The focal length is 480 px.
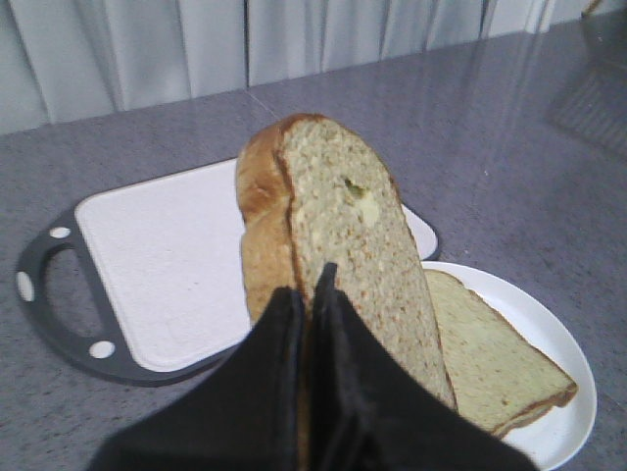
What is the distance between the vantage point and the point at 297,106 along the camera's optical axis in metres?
0.707

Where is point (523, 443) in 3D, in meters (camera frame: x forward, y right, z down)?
(0.318, 0.137, 0.150)

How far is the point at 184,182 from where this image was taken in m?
0.528

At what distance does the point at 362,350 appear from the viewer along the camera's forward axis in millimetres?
87

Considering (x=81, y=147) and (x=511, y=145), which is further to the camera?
(x=511, y=145)

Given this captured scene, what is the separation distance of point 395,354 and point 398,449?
0.108 meters

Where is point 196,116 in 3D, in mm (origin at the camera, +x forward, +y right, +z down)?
(663, -162, -134)

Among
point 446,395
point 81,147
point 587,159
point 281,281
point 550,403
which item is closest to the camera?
point 281,281

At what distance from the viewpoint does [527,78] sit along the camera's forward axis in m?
0.844

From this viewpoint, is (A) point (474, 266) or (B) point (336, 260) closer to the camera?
(B) point (336, 260)

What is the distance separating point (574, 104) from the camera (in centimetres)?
77.1

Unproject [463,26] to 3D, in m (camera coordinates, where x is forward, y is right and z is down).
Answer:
(0.945, 0.292, -0.364)

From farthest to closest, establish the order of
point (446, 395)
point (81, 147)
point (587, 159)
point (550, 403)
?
point (587, 159) > point (81, 147) > point (550, 403) > point (446, 395)

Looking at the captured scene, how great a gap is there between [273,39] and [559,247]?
493 millimetres

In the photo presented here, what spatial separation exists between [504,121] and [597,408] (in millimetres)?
462

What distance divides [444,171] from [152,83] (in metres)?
0.411

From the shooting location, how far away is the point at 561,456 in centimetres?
30.3

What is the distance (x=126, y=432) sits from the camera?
0.057 meters

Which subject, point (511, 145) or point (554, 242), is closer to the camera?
point (554, 242)

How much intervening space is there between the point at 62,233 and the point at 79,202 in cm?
4.9

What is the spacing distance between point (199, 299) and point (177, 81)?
0.404 metres

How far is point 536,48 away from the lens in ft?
3.191

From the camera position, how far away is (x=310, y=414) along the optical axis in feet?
0.344
